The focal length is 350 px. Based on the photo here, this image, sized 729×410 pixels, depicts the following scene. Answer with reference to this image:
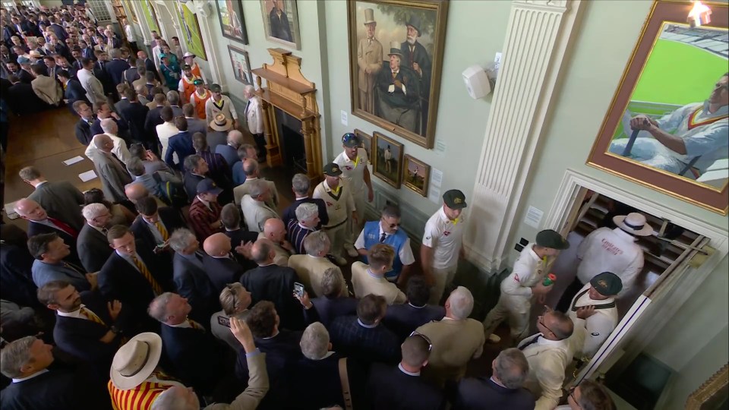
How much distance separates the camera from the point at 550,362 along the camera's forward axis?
2432mm

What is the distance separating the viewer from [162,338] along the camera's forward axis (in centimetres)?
254

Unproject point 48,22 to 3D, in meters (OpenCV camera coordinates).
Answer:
(-11.99, -6.92, 13.25)

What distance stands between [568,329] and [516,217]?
124 centimetres

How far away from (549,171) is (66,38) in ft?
51.8

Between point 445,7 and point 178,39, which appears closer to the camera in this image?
point 445,7

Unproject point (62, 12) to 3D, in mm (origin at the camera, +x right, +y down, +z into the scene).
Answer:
(-12791, -8157, 14812)

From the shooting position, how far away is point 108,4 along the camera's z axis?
14711 mm

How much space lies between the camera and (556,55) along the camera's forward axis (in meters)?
2.54

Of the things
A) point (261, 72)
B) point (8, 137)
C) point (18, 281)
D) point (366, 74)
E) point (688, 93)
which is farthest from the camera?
point (8, 137)

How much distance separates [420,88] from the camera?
362cm

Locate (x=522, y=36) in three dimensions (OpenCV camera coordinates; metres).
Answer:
(1.18, -1.25, 2.60)

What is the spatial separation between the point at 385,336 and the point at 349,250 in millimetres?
2472

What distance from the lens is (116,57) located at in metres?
8.40

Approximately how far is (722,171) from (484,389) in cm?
194

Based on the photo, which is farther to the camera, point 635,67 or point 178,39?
point 178,39

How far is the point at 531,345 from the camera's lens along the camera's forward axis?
2660 mm

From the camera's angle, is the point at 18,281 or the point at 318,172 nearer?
the point at 18,281

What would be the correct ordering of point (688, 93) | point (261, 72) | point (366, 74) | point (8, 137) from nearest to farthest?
1. point (688, 93)
2. point (366, 74)
3. point (261, 72)
4. point (8, 137)

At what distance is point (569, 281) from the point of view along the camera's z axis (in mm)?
3873

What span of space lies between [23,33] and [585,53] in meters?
18.5

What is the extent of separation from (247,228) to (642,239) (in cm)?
473

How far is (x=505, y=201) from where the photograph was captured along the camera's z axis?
332 centimetres
